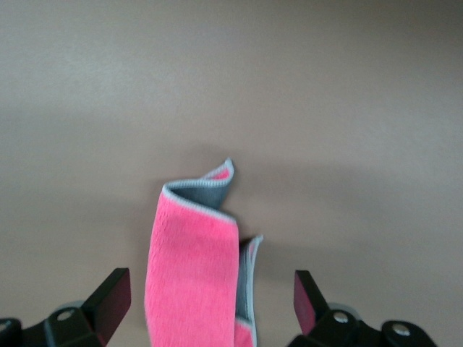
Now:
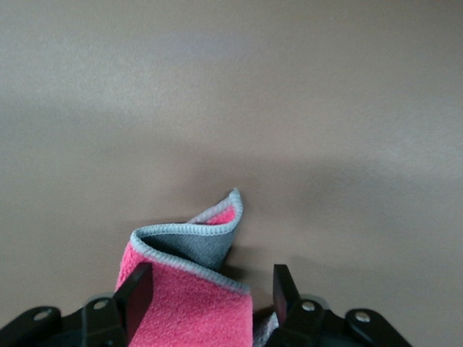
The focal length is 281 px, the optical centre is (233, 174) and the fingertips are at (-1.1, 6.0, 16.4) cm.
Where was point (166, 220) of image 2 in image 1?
[184, 177]
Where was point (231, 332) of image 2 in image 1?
[224, 247]
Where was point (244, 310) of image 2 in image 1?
[233, 234]
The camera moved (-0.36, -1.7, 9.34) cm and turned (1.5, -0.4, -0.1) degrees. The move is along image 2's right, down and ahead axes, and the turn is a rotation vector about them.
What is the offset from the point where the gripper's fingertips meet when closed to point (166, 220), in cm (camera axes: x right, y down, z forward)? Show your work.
Match in image 1: (184, 177)
Lens distortion: small
With the camera's turn undone = (184, 177) rotated by (-1.5, 0.4, 0.1) degrees = (186, 184)
Shift in y = 184 - 220 = -36 px
Pixels from centre = 184 - 174 = 10 px
Depth = (focal length * move down - pixels from centre * move ahead) / shift = (281 * (-1.7) - 10 * 9.34) / (-36) = (-477.7 - 93.4) / (-36) = -571.1 / (-36) = 15.9 cm
Right of the camera = (x - centre x) * depth / focal length = (166 - 233) * 15.9 / 281 = -3.8 cm
Down from the camera = (y - centre y) * depth / focal length = (220 - 174) * 15.9 / 281 = 2.6 cm
Offset = (right, down, depth) - fingertips = (-3.8, 2.6, 15.9) - (-1.1, 6.0, 16.4) = (-2.7, -3.4, -0.5) cm
Is that point where the fingertips would close? no
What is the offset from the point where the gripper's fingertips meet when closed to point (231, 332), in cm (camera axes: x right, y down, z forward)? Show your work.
Match in image 1: (224, 247)
Lens distortion: small
With the camera's turn undone = (224, 247) rotated by (-1.5, 0.4, 0.1) degrees = (226, 255)
Shift in y = 255 - 332 = -77 px
Pixels from centre = 255 - 174 = 81 px
Depth = (focal length * move down - pixels from centre * move ahead) / shift = (281 * (-1.7) - 81 * 9.34) / (-77) = (-477.7 - 756.54) / (-77) = -1234.24 / (-77) = 16.0 cm
Right of the camera = (x - centre x) * depth / focal length = (231 - 233) * 16.0 / 281 = -0.1 cm
Down from the camera = (y - centre y) * depth / focal length = (332 - 174) * 16.0 / 281 = 9.0 cm
Offset = (right, down, depth) - fingertips = (-0.1, 9.0, 16.0) - (-1.1, 6.0, 16.4) = (1.0, 3.0, -0.4) cm
Is that point where the fingertips would close? no
